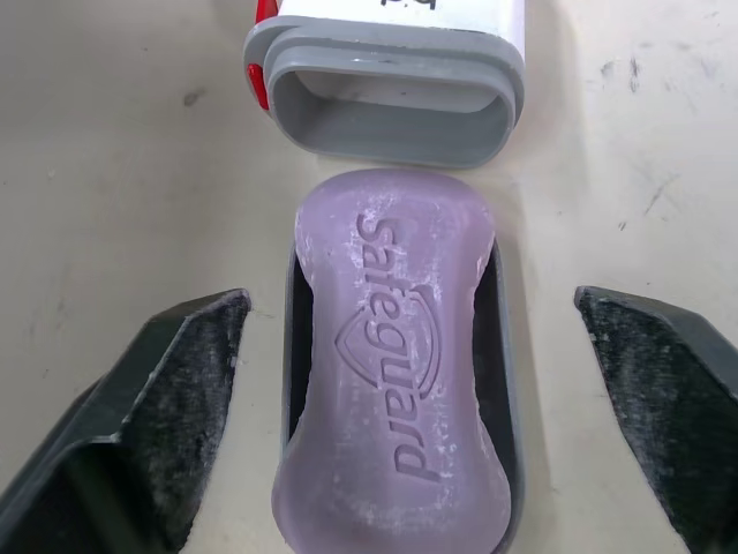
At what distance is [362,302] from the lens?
93 mm

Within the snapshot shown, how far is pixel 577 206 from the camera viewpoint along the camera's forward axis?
0.429 ft

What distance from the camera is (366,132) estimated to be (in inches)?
4.92

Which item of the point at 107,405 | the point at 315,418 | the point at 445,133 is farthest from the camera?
the point at 445,133

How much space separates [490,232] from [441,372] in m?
0.034

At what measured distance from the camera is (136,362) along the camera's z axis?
0.065 metres

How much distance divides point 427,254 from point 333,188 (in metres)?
0.026

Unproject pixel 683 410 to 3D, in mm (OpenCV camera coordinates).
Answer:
(47, 20, 66)

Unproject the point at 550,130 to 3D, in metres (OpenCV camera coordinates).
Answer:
(0.056, -0.046, 0.138)

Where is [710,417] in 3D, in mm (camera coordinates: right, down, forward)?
(47, 19, 61)

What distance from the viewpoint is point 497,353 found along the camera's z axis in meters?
0.111

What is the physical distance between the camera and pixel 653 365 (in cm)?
7.3

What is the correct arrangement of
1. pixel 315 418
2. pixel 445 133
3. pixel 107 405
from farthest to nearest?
pixel 445 133, pixel 315 418, pixel 107 405

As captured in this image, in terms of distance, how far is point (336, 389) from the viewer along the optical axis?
8.7 centimetres

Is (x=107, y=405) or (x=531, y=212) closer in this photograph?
(x=107, y=405)

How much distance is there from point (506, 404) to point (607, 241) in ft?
0.190

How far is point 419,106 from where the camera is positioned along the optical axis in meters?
0.126

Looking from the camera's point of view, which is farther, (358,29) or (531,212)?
(531,212)

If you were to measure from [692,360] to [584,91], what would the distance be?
11.2cm

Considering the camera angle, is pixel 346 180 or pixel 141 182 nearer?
pixel 346 180

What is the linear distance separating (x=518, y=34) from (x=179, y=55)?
0.349 ft

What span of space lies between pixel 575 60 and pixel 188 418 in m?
0.157

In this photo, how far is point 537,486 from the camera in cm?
10.4
